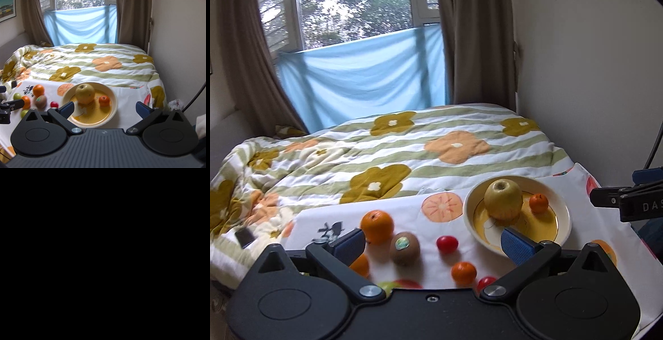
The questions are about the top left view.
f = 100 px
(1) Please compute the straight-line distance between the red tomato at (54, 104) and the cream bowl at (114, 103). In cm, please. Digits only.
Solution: 22.2
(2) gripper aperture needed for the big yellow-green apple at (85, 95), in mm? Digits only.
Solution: 69
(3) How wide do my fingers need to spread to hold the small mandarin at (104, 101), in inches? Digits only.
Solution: 1.6
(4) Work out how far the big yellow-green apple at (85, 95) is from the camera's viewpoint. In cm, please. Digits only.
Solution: 31.4
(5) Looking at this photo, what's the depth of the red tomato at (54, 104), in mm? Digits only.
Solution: 317
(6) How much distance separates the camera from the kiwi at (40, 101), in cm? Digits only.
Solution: 30.9
